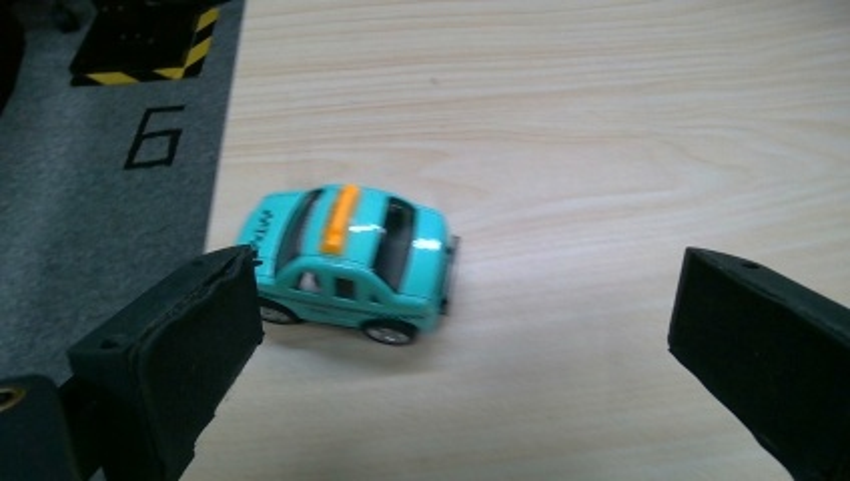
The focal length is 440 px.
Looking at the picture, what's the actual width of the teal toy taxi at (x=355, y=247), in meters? 0.039 metres
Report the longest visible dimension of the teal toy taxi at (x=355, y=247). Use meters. 0.062 metres
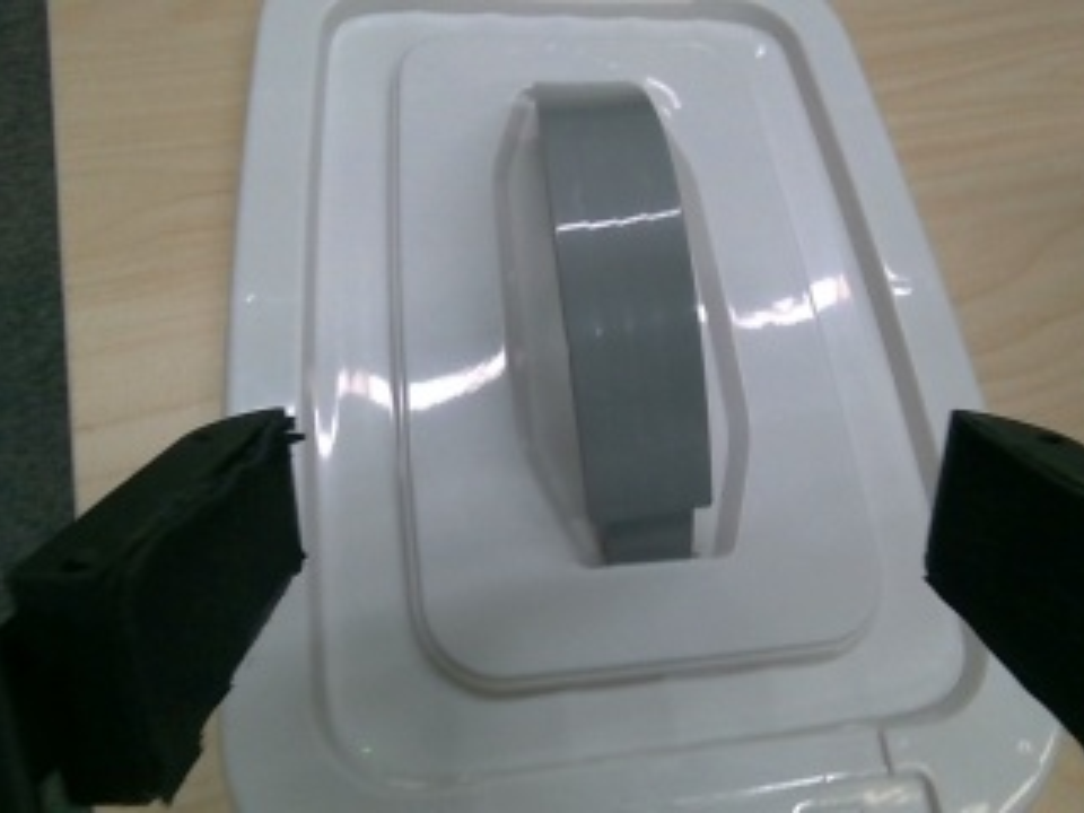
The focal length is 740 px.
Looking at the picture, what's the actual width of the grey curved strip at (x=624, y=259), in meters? 0.024 metres
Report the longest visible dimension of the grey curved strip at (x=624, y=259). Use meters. 0.101 metres
